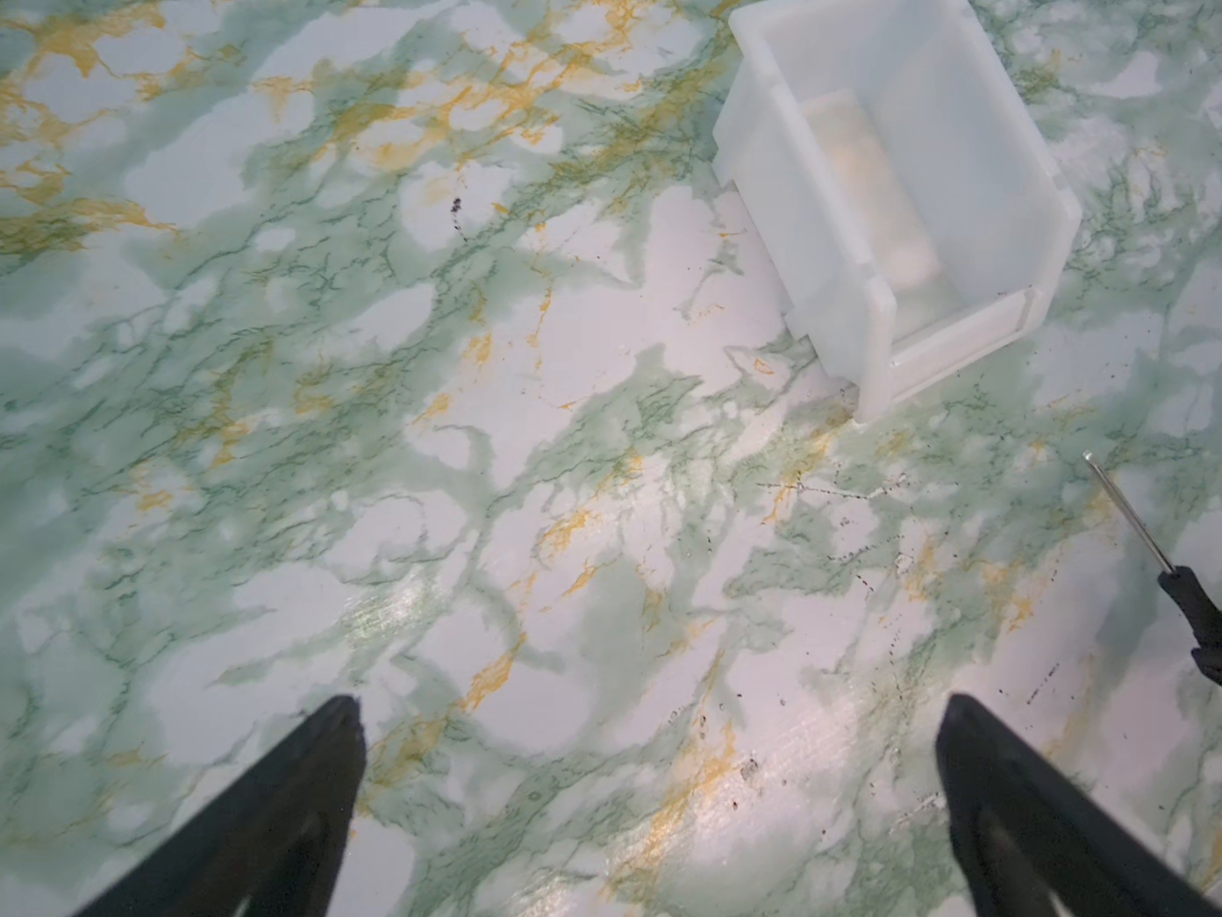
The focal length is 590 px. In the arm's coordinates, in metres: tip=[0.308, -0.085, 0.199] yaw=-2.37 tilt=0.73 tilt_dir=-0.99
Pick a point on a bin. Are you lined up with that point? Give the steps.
Bin: pixel (889, 172)
Spot straight below the gripper: (567, 611)
Offset right in the image ≈ 0.182 m
Offset up in the image ≈ 0.226 m
Image right, in the arm's axes = (cos(yaw), sin(yaw)) = (cos(-2.37), sin(-2.37)) = (-0.717, -0.697)
Image up, in the arm's axes = (-sin(yaw), cos(yaw)) = (0.697, -0.717)
Move = offset right * image right + offset up * image up = 0.182 * (-0.717, -0.697) + 0.226 * (0.697, -0.717) = (0.027, -0.289) m
New position = tip + move = (0.308, -0.085) + (0.027, -0.289) = (0.335, -0.374) m
Length of the move = sqrt(0.027^2 + (-0.289)^2) = 0.290 m
Lined up (within 0.02 m)? 0.290 >= 0.02, so no
